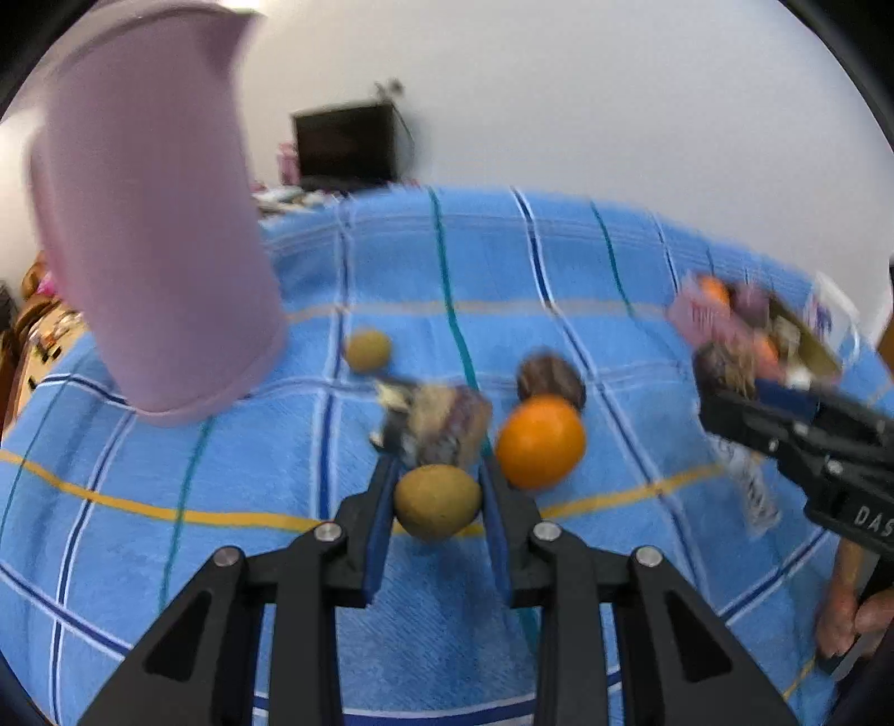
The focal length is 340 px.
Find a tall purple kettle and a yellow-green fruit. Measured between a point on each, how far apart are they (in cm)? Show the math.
Tall purple kettle: at (166, 329), depth ≈ 12.9 cm
Yellow-green fruit: at (436, 497), depth ≈ 9.8 cm
Gap across the image ≈ 14.7 cm
Depth gap = 12.9 − 9.8 = 3.1 cm
Total distance = √(gap across the image² + depth gap²) = √(14.7² + 3.1²) = 15.0 cm
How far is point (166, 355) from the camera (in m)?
0.136
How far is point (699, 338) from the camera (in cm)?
21.8
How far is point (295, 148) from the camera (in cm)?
156.1
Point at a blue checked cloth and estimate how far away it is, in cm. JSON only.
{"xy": [551, 288], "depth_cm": 25.7}
